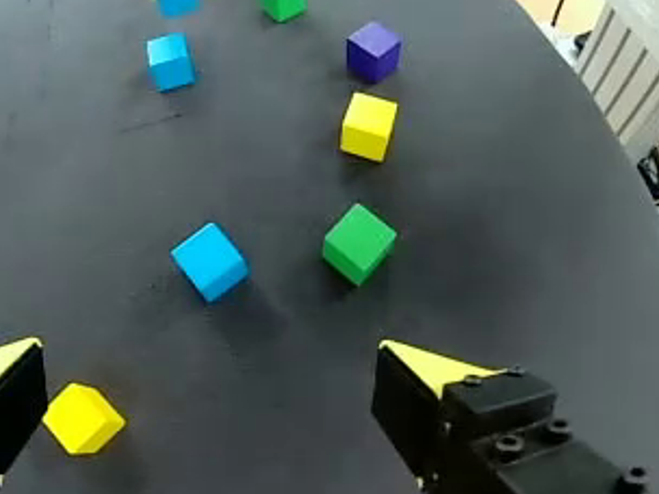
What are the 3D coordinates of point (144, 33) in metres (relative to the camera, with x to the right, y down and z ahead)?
(-0.163, -0.195, 0.357)

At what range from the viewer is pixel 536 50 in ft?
1.18

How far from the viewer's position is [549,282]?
0.28 metres

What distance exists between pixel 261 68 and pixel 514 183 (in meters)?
0.21

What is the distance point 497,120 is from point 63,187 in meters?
0.34

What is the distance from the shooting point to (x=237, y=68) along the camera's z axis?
34.1 cm

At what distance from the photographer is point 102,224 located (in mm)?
286

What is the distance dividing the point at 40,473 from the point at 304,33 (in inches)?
15.35

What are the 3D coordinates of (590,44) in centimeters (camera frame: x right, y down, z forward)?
(45.4, -29.7, 61.2)

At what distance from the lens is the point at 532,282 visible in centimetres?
28.3

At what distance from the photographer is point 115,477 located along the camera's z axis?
226 mm

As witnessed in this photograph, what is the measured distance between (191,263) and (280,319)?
2.47 inches

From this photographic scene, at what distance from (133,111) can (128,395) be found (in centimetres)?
21.7

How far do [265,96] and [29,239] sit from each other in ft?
0.69

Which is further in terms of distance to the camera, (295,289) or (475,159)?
(475,159)

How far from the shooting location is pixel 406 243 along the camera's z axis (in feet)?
0.95

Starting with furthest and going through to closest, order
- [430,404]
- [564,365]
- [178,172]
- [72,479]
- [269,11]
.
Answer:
[269,11], [178,172], [564,365], [72,479], [430,404]

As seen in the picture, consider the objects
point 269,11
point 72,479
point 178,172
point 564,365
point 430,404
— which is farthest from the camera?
point 269,11

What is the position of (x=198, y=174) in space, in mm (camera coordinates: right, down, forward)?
(-90, -50, 303)

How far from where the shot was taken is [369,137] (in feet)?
0.95

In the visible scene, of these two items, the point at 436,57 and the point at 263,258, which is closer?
the point at 263,258

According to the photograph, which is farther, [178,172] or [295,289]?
[178,172]

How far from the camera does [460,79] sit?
0.34 meters
